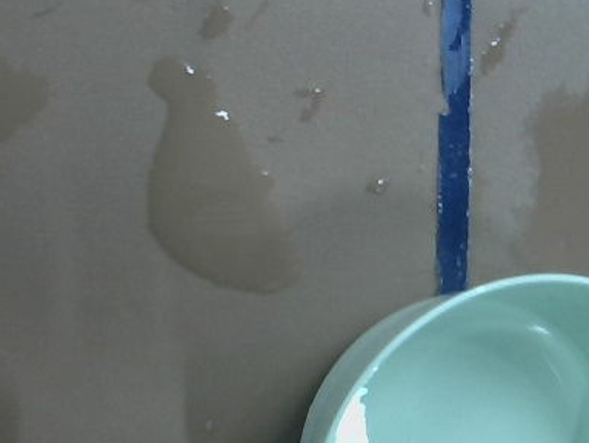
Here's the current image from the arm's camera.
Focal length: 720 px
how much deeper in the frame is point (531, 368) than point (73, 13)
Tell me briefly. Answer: By about 31 mm.
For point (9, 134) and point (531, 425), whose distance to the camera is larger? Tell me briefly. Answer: Point (531, 425), I'd say.
